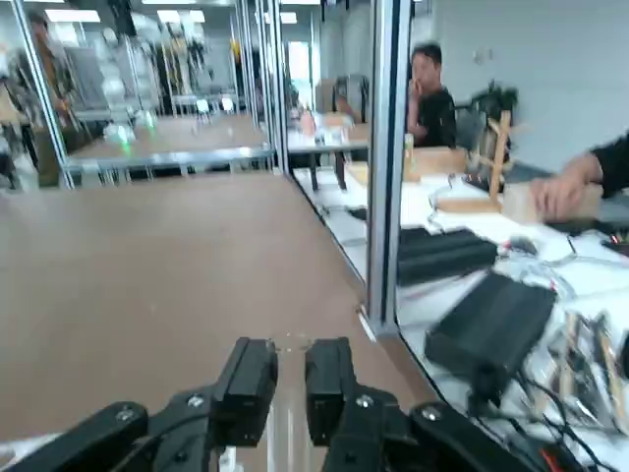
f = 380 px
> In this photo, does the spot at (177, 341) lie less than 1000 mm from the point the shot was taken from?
yes
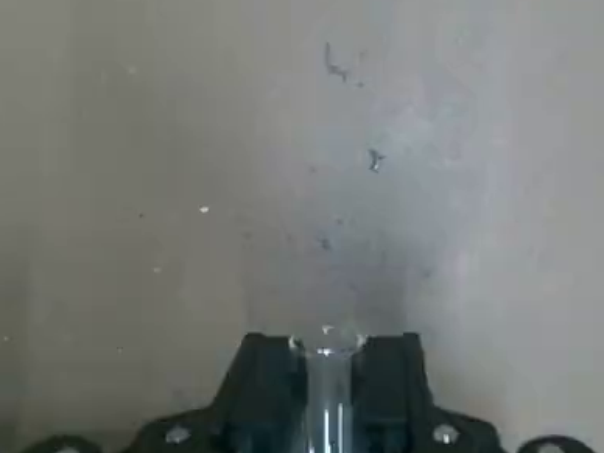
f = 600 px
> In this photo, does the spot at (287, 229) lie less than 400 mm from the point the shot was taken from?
yes
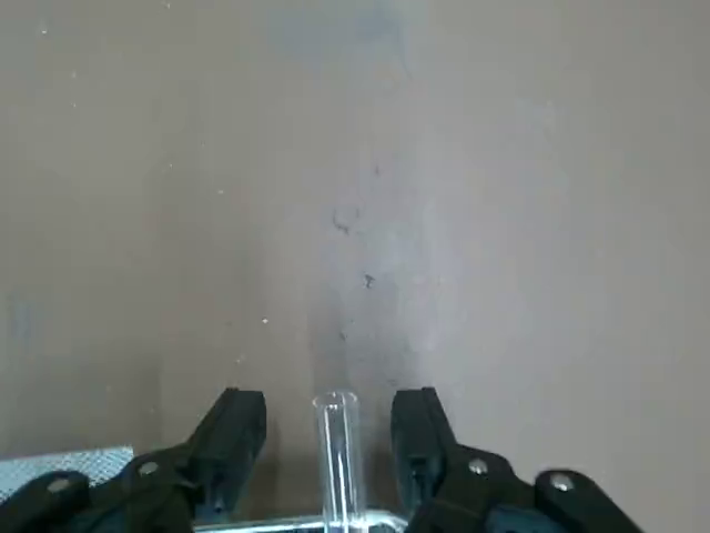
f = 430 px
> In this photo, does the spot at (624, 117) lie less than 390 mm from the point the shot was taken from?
yes
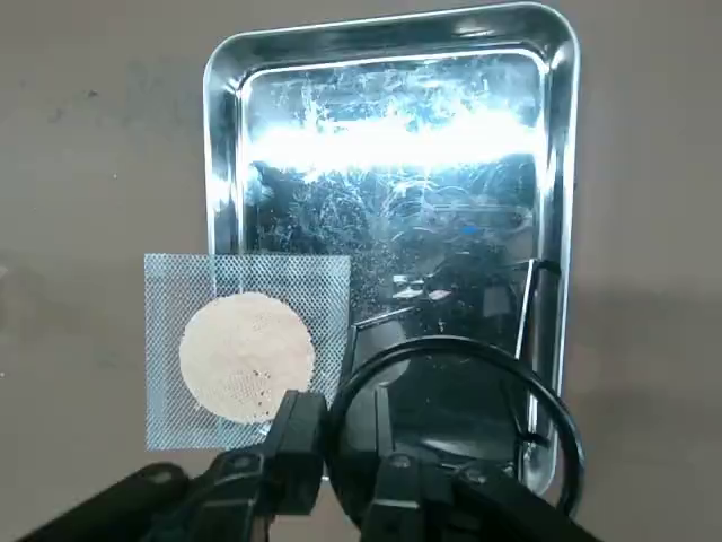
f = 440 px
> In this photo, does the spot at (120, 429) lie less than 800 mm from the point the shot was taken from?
yes
